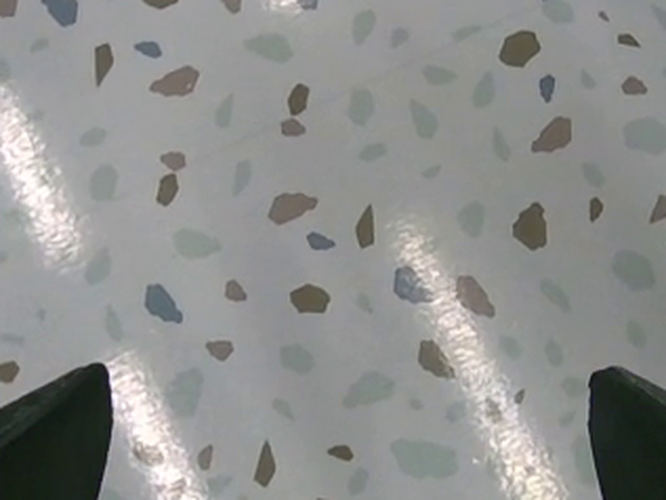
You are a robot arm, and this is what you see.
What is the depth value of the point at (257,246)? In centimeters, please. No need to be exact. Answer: In this image, the depth of the point at (257,246) is roughly 35 cm.
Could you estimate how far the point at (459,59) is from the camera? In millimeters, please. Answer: From where the picture was taken, the point at (459,59) is about 357 mm away.
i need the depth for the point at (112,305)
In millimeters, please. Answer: The depth of the point at (112,305) is 342 mm.
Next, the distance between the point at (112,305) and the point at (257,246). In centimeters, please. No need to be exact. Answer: The real-world distance between the point at (112,305) and the point at (257,246) is approximately 6 cm.
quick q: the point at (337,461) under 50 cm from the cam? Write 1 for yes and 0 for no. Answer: 1
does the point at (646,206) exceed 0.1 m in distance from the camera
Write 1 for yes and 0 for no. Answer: 1
